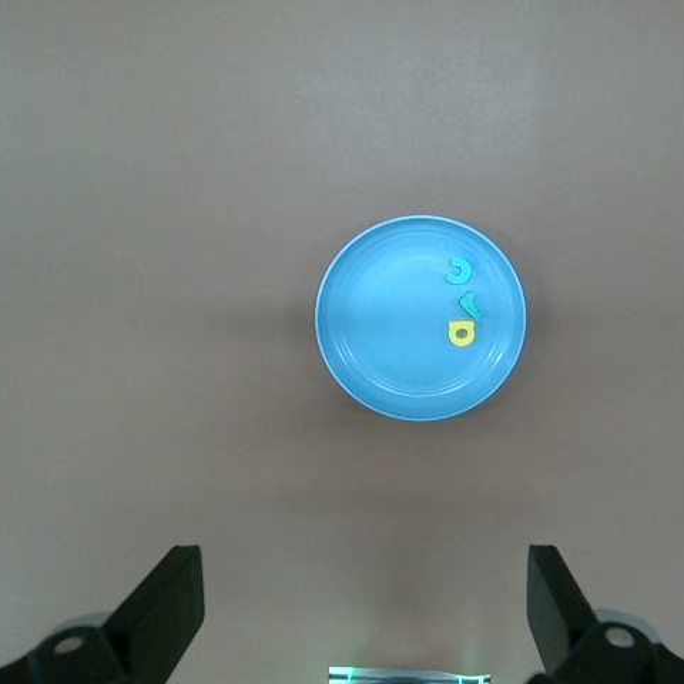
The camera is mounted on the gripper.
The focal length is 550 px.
The gripper is lined up with the blue plate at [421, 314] once it moves 28 millimetres right and 62 millimetres up.
